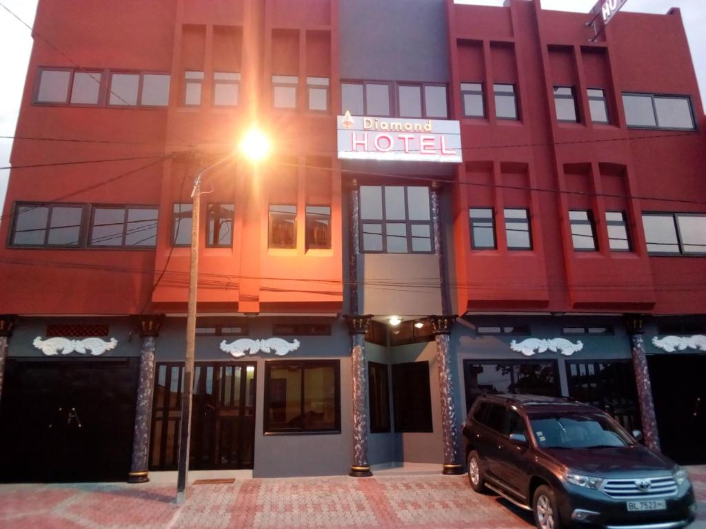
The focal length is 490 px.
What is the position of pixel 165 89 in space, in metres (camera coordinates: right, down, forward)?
(-5.68, -5.30, 14.77)

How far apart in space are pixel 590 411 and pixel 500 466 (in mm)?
2037

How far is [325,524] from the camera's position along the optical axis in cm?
892

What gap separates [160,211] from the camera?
13227 mm

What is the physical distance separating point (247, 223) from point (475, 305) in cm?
669

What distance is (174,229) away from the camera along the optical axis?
1343 cm

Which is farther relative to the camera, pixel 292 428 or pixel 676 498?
pixel 292 428

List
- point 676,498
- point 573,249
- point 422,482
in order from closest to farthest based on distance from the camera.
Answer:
point 676,498
point 422,482
point 573,249

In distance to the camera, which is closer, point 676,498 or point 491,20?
point 676,498

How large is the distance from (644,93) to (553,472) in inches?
559

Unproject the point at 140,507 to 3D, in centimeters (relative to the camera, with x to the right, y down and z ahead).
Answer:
(-437, 502, 1002)

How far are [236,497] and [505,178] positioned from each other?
11313mm

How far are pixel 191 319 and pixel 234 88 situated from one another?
7525mm

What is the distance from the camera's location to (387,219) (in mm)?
14578

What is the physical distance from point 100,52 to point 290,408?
12.1 metres

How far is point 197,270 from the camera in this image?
12008 millimetres

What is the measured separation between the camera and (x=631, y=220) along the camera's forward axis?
1464 cm

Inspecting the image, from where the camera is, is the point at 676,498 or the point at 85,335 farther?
the point at 85,335

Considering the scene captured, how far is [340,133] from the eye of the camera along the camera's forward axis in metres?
14.1

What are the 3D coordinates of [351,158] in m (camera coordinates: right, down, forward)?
(-0.03, -3.05, 14.00)

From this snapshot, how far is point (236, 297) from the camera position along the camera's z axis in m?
12.8

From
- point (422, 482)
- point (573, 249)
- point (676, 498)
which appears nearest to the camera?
point (676, 498)

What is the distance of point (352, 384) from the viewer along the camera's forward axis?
13.3 meters
